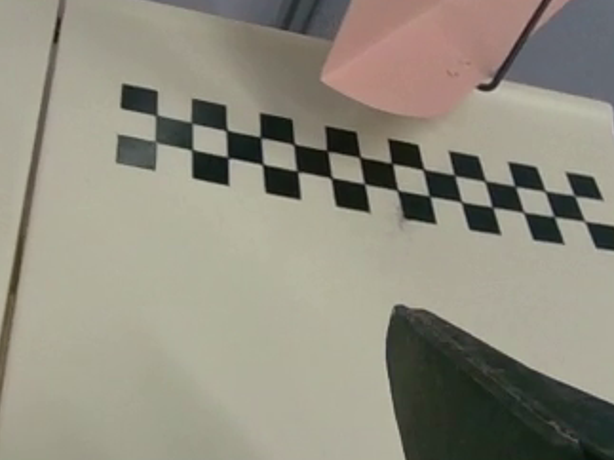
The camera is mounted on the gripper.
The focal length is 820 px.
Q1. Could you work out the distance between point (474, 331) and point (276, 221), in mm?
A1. ~69 mm

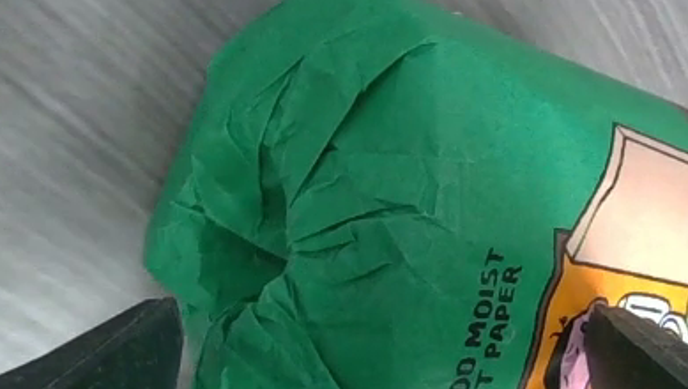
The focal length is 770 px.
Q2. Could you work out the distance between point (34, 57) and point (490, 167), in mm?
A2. ~115 mm

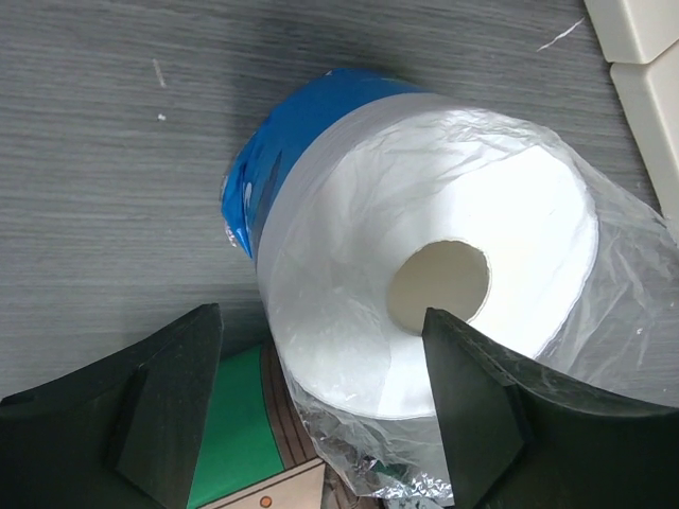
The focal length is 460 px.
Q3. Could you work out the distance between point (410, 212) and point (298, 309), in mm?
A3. ~42 mm

